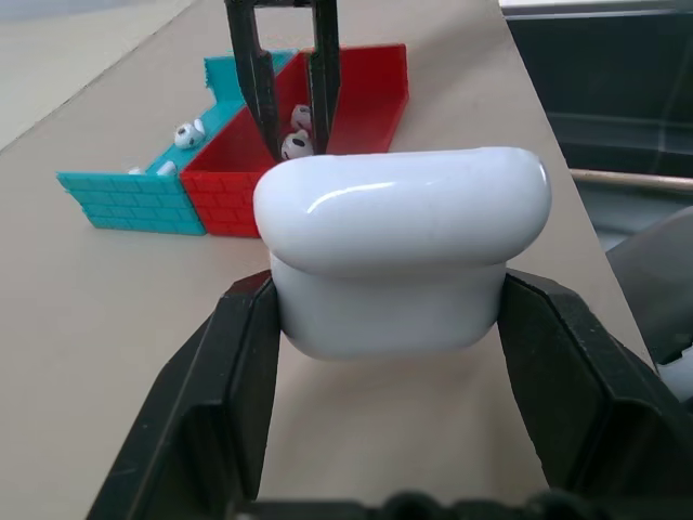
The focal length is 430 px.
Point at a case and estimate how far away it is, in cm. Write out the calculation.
Pixel: (401, 248)
Edge pixels: (271, 260), (528, 247)
Span in pixels = √((528 - 271)² + (260 - 247)²) = 257 px
Actual span ≈ 4.6 cm
Depth = focal length · actual span / span in pixels = 430 · 4.6 / 257 = 7.7 cm
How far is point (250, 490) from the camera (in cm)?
7.2
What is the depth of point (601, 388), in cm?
6.0
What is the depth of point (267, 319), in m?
0.086
